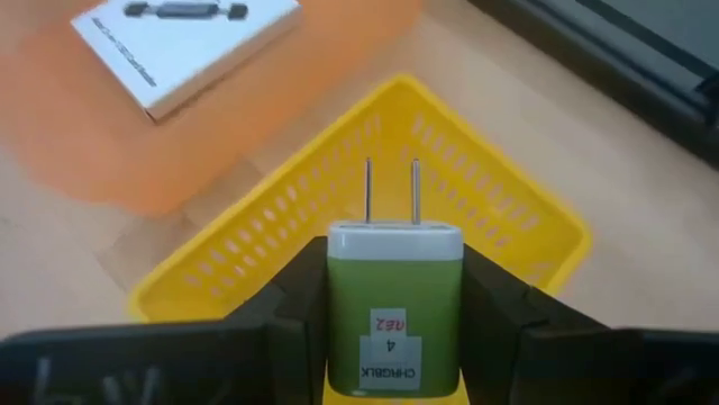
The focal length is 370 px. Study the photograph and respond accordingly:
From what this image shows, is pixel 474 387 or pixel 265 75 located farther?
pixel 265 75

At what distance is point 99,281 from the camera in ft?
0.628

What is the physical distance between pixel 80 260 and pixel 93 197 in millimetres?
36

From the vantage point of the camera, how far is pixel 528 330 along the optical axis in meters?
0.060

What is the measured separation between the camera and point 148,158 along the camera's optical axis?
216 mm

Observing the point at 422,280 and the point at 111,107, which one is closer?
the point at 422,280

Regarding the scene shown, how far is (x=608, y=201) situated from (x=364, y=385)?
8.21 inches

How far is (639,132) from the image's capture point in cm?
24.1

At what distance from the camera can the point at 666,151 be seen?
23.7cm

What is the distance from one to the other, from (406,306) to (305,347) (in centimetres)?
2.7

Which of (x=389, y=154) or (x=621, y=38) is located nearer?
(x=389, y=154)

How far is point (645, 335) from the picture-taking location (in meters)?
0.039

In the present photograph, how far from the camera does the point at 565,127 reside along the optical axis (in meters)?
0.240

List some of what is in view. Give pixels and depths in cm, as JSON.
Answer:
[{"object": "green cube", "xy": [392, 298], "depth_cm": 8.3}]

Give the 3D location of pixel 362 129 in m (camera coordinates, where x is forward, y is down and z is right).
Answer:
(0.189, -0.037, 0.001)

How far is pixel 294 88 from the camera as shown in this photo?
237mm

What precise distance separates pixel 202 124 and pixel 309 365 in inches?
7.64

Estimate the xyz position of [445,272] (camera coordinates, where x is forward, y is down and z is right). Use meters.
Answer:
(0.083, 0.016, 0.019)
